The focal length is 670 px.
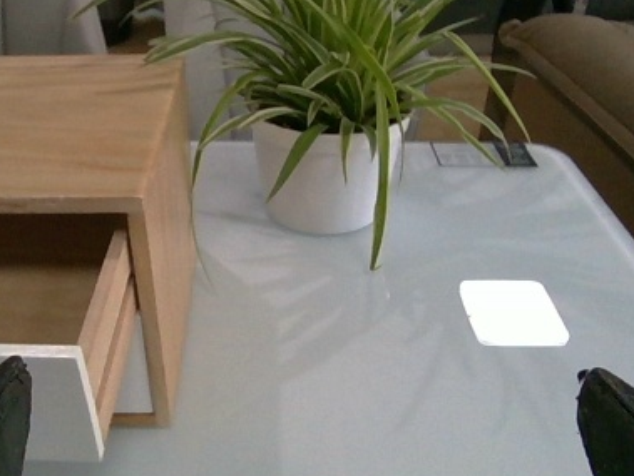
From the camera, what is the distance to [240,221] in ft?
2.57

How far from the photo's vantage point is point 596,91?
1.43 metres

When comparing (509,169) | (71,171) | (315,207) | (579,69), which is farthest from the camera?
(579,69)

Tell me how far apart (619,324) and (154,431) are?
1.476 ft

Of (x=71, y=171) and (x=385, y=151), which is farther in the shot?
(x=385, y=151)

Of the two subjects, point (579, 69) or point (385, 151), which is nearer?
point (385, 151)

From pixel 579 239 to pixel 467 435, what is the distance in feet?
1.14

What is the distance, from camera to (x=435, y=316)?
0.66 meters

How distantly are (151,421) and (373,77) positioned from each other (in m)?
0.37

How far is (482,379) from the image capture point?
592 mm

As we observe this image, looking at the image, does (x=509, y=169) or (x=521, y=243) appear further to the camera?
(x=509, y=169)

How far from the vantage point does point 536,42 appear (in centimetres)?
167.9

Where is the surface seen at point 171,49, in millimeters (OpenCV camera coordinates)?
(-125, -162, 560)

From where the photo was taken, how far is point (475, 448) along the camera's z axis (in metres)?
0.53

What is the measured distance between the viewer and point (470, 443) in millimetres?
533

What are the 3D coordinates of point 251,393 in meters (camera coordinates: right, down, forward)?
(-0.055, 0.131, 0.557)

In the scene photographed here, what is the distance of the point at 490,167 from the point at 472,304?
31.4 cm

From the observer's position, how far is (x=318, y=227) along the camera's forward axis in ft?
2.45

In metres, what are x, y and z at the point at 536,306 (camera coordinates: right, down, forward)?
(0.215, 0.068, 0.682)

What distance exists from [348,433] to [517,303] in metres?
0.25

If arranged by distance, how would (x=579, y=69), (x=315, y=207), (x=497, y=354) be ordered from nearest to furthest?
(x=497, y=354)
(x=315, y=207)
(x=579, y=69)

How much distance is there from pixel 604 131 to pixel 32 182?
1.23m

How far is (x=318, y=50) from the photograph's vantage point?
2.112ft
